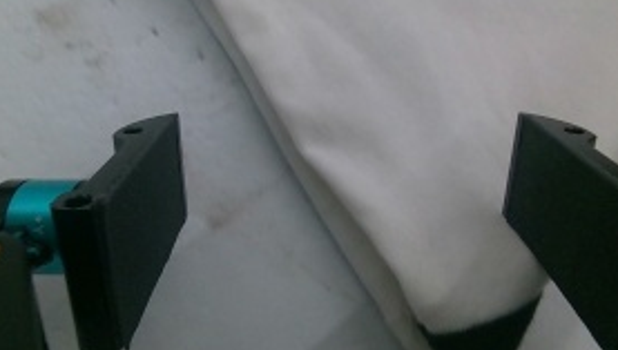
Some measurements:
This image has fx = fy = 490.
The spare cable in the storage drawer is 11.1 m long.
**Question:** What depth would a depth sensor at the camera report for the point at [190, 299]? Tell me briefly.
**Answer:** The depth is 104 mm.

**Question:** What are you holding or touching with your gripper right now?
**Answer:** Your gripper is open and doesn't appear to be holding anything.

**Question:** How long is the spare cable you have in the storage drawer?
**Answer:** The spare cable is 11.1 m long.

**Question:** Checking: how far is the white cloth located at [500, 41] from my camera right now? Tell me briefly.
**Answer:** It's about 147 mm away.

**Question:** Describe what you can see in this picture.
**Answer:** Two dark gripper fingers are open above a pale, soft-looking piece of fabric with a dark patch near its lower end, lying on a light, slightly stained surface.

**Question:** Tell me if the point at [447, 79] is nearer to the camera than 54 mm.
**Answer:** no

